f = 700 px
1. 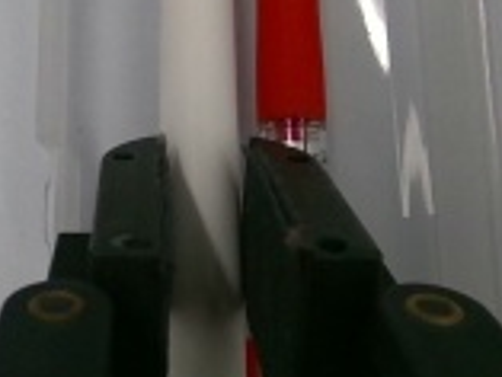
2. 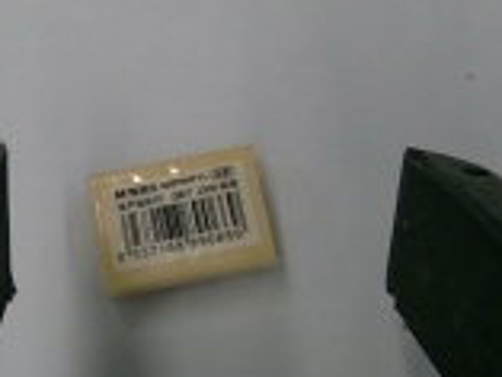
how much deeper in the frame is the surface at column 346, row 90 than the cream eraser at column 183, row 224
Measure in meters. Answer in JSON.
{"estimate_m": 0.022}

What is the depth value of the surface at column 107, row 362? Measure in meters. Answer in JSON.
{"estimate_m": 0.135}

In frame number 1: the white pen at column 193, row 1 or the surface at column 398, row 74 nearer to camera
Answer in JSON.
{"estimate": "white pen at column 193, row 1"}

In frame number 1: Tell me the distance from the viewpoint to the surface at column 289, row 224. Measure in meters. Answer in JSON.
{"estimate_m": 0.075}

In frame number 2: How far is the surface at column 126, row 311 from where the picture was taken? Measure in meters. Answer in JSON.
{"estimate_m": 0.137}

